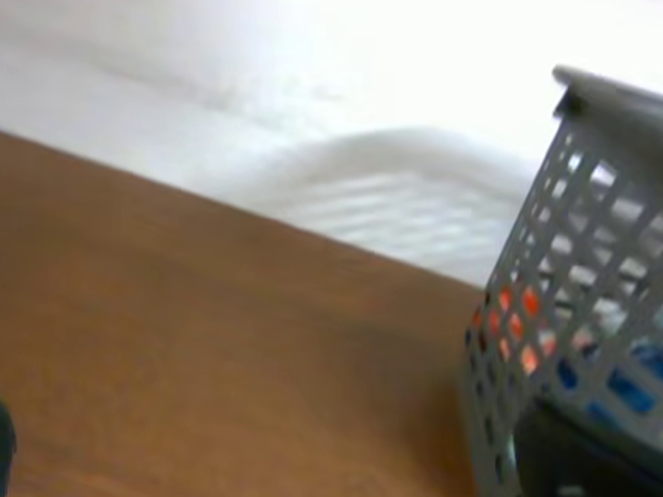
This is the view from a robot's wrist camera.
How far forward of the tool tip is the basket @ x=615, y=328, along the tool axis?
~0.135 m
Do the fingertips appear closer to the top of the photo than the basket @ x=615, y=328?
no
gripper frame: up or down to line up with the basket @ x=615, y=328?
down
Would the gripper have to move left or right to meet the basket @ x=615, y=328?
right
